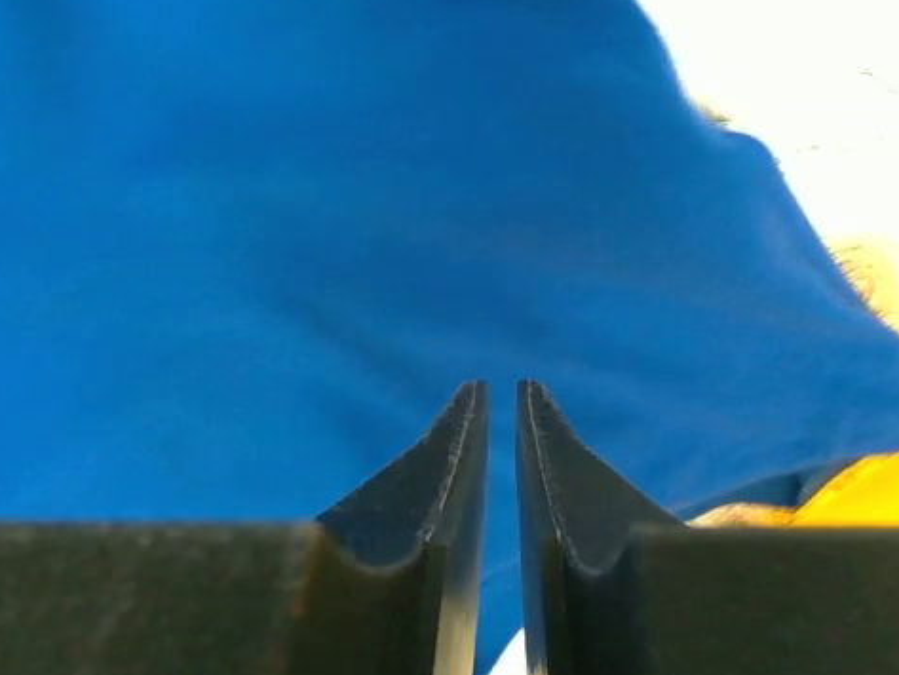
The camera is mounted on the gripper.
fingertip distance (the blue fabric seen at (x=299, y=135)): 0.076 metres
